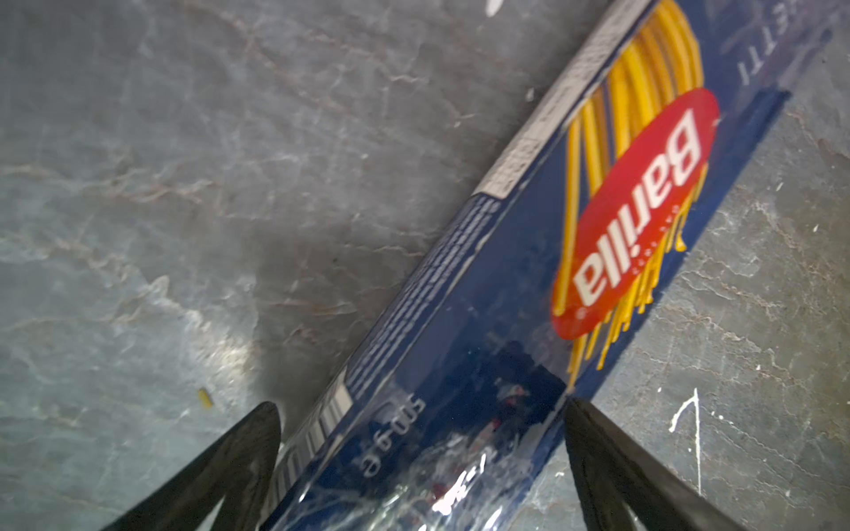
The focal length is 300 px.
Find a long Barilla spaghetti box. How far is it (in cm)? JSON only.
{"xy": [423, 445], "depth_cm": 8.0}
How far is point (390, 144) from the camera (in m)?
0.107
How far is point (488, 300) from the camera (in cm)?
8.1
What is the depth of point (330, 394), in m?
0.093
